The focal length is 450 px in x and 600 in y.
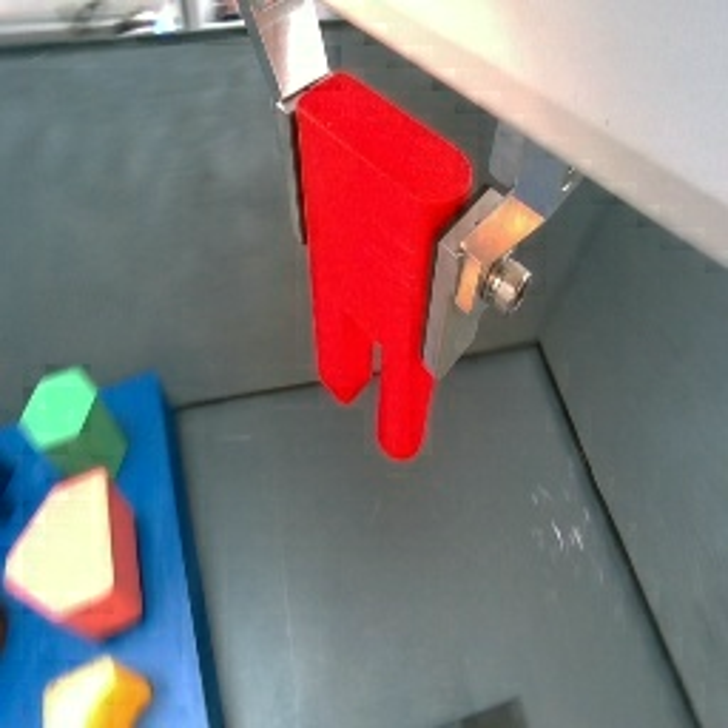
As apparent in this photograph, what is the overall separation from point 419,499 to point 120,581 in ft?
0.689

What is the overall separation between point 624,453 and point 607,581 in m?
0.074

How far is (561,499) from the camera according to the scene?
353mm

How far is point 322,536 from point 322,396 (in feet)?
0.303

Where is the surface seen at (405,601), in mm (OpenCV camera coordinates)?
(35, 126, 314)

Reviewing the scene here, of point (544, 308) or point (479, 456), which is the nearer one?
point (479, 456)

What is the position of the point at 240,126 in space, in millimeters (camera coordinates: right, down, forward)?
(-88, -136, 338)

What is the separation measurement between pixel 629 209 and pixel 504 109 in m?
0.377

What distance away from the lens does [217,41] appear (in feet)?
1.069

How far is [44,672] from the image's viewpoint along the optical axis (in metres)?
0.241

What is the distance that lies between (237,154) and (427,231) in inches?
10.83

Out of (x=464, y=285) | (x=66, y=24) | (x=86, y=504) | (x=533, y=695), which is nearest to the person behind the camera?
(x=464, y=285)

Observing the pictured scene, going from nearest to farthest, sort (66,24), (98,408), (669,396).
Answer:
(98,408) → (669,396) → (66,24)

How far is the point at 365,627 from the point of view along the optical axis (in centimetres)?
30.5

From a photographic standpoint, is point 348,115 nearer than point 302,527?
Yes

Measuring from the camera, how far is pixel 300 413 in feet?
1.237

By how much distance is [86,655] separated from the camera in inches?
9.63

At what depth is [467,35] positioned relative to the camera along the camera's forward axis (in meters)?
0.078

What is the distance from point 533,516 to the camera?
34.6 cm

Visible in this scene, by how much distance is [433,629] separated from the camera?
12.04 inches

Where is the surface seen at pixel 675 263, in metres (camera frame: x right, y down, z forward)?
(0.254, -0.060, 0.349)

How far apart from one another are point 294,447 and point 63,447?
16.2cm
